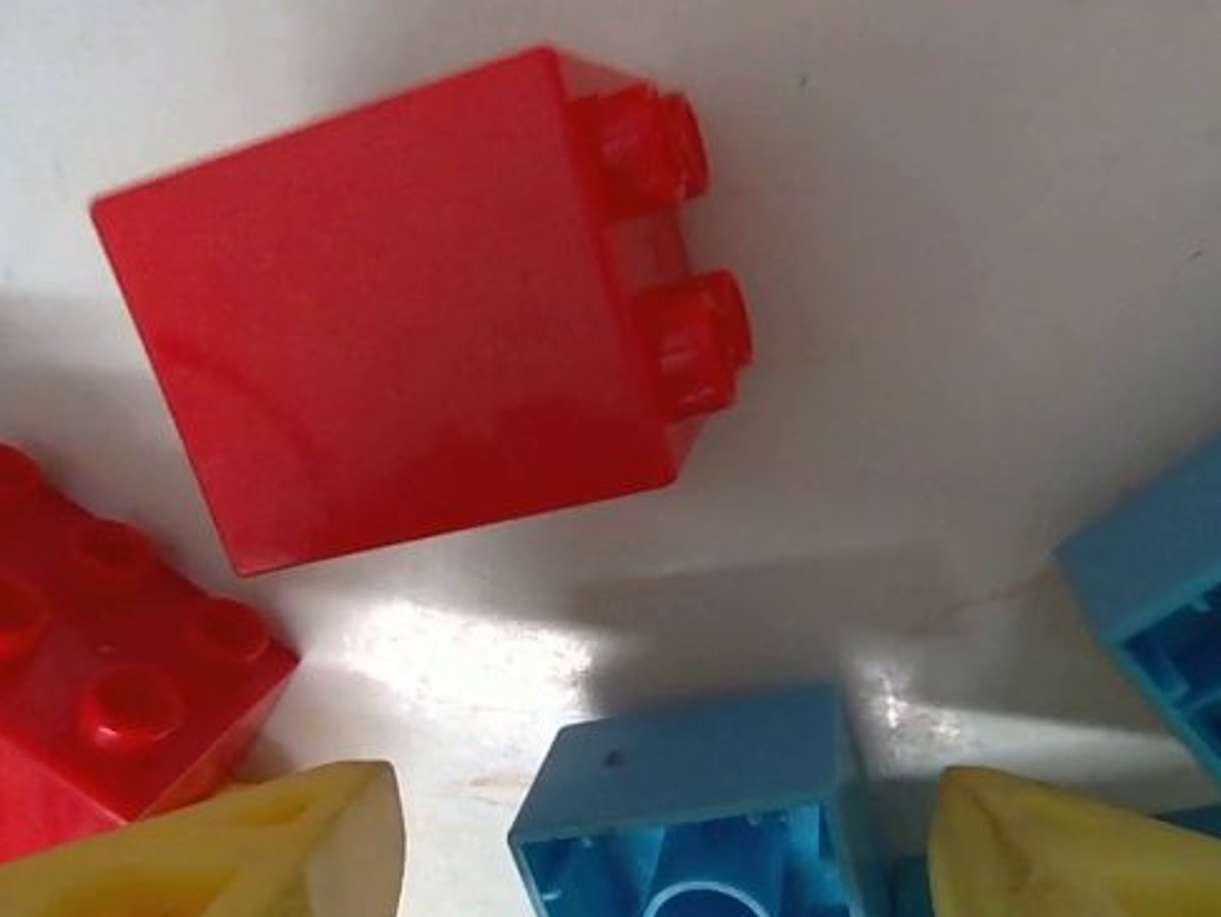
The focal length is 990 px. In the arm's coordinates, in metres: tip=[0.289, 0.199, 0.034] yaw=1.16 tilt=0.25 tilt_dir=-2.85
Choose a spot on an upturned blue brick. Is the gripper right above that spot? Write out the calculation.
Upturned blue brick: at (709, 878)
Spot straight below the gripper: (668, 810)
Offset right in the image: about 0.004 m
Offset up in the image: about -0.005 m
Image right, in the arm's axes = (cos(yaw), sin(yaw)) = (cos(1.16), sin(1.16)) = (0.399, 0.917)
Image up, in the arm's axes = (-sin(yaw), cos(yaw)) = (-0.917, 0.399)
Move = offset right * image right + offset up * image up = 0.004 * (0.399, 0.917) + (-0.005) * (-0.917, 0.399) = (0.006, 0.002) m
Goal = tip + move = (0.289, 0.199) + (0.006, 0.002) = (0.295, 0.201) m
Length of the move = sqrt(0.006^2 + 0.002^2) = 0.006 m
Lined up (within 0.02 m)? 0.006 < 0.02, so yes
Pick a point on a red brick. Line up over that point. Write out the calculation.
Red brick: at (408, 310)
Spot straight below the gripper: (668, 810)
Offset right in the image: about -0.017 m
Offset up in the image: about 0.049 m
Image right, in the arm's axes = (cos(yaw), sin(yaw)) = (cos(1.16), sin(1.16)) = (0.399, 0.917)
Image up, in the arm's axes = (-sin(yaw), cos(yaw)) = (-0.917, 0.399)
Move = offset right * image right + offset up * image up = -0.017 * (0.399, 0.917) + 0.049 * (-0.917, 0.399) = (-0.052, 0.004) m
Goal = tip + move = (0.289, 0.199) + (-0.052, 0.004) = (0.237, 0.203) m
Length of the move = sqrt((-0.052)^2 + 0.004^2) = 0.052 m
Already lined up (within 0.02 m)? 0.052 >= 0.02, so no
